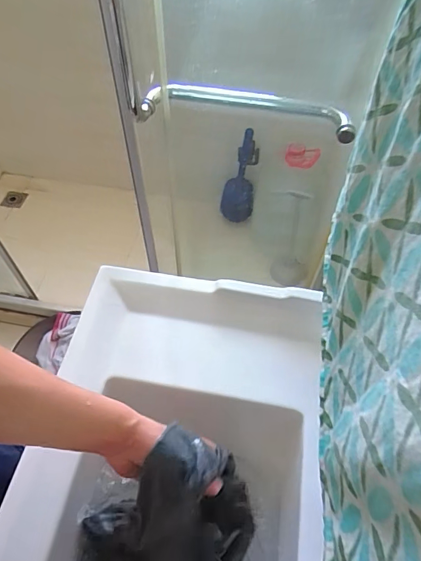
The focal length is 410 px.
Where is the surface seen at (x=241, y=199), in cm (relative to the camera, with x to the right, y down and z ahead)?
(13.1, -34.2, 171.5)

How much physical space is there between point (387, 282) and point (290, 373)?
1.315 feet

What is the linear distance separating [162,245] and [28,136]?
0.782 m

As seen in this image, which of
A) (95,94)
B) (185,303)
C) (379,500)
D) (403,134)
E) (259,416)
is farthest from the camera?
(95,94)

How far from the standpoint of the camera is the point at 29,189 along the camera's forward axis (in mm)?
1865

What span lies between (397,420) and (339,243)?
0.188 m

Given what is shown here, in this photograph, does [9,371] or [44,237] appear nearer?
[9,371]

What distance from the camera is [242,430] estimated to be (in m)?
0.577

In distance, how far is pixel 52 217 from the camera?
1.918 m

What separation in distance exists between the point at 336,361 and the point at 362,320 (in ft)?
0.164

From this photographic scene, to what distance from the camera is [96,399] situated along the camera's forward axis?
0.438 metres

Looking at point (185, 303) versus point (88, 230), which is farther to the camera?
point (88, 230)

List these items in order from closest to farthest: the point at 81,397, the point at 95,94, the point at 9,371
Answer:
the point at 9,371, the point at 81,397, the point at 95,94

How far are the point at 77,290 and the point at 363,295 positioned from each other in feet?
6.180

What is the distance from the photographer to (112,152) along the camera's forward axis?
173.7 cm

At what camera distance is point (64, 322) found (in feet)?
4.468

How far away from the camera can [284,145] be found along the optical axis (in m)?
1.449

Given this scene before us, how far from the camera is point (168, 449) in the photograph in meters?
0.453

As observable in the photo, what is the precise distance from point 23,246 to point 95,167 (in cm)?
51.1

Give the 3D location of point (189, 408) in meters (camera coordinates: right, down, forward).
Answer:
(-0.031, 0.184, 0.588)

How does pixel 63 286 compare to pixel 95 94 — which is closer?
pixel 95 94

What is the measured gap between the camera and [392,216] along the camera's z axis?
238 mm

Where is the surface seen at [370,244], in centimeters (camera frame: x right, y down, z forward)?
(10.3, -2.3, 26.1)
